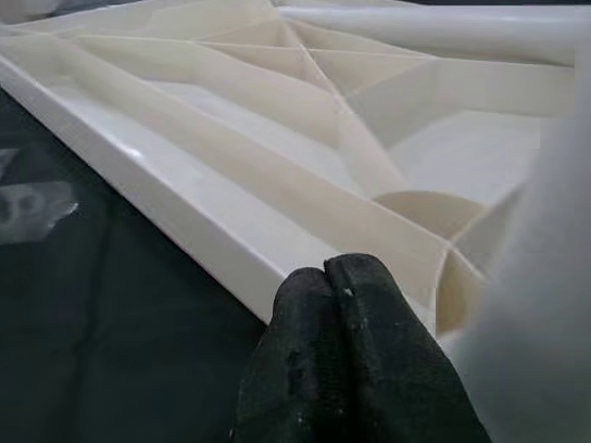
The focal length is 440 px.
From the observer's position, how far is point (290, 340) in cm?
6.6

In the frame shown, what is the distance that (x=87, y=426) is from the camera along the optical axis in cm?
15.6

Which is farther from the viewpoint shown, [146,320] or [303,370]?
[146,320]

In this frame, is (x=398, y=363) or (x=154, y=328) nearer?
(x=398, y=363)

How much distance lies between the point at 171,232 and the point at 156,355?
6.2 cm

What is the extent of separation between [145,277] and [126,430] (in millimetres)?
76

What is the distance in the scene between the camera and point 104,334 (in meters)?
0.186

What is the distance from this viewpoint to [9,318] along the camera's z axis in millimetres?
194

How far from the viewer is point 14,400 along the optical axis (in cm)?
16.3

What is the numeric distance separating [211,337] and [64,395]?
5.8 cm

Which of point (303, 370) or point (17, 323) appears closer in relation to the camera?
point (303, 370)

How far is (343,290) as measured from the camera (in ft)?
0.251

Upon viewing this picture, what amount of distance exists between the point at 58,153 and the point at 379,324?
293mm

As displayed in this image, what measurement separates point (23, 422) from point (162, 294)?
71 millimetres

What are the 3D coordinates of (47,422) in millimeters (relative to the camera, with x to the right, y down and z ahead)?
(-89, 72, 156)

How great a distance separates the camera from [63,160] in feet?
0.953

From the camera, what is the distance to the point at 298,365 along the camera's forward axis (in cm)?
6.2

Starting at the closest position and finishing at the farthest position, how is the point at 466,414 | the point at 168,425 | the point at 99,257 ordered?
the point at 466,414
the point at 168,425
the point at 99,257

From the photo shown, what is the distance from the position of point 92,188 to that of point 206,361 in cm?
14.4

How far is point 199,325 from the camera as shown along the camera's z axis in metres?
0.190

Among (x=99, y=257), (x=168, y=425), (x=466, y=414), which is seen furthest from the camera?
(x=99, y=257)

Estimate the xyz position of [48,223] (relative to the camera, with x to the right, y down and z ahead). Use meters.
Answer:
(-0.136, 0.001, 0.244)

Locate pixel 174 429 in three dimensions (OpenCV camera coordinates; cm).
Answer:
(-4.3, 7.4, 15.6)
